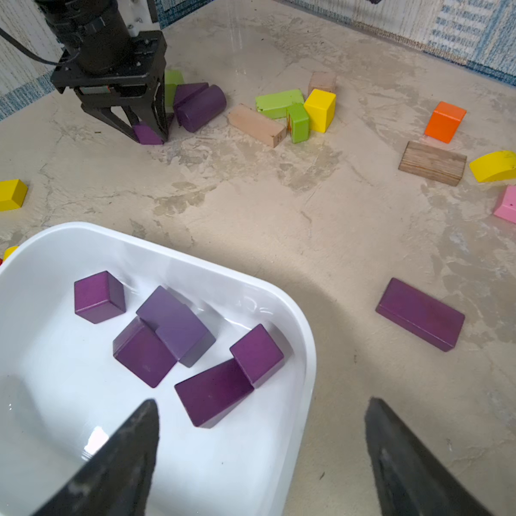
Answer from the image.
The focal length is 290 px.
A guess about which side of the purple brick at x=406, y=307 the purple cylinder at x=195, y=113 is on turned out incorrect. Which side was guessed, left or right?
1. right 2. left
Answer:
1
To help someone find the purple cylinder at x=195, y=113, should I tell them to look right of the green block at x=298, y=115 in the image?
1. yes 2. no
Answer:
2
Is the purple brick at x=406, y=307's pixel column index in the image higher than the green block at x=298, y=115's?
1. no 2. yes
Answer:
2
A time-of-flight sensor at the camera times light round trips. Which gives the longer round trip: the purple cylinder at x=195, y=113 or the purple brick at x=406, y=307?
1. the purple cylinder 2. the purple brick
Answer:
1
